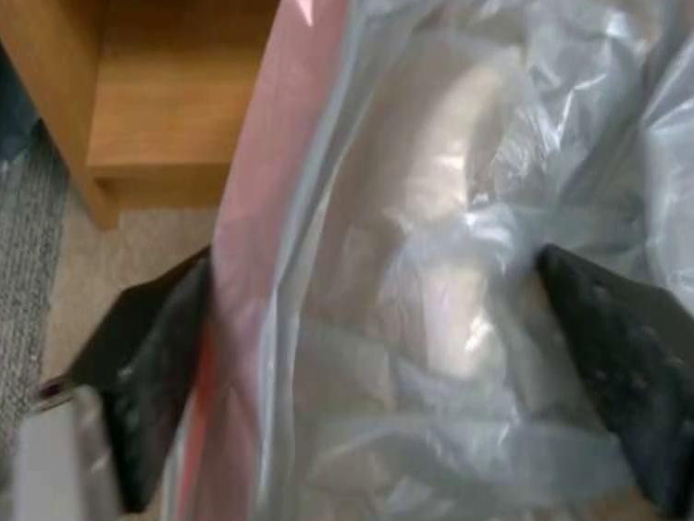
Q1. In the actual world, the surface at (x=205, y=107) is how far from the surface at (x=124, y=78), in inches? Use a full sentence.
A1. The segment joining the surface at (x=205, y=107) and the surface at (x=124, y=78) has a length of 2.5 in.

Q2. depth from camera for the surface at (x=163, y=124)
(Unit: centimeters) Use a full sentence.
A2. The distance from the camera to the surface at (x=163, y=124) is 33.3 cm.

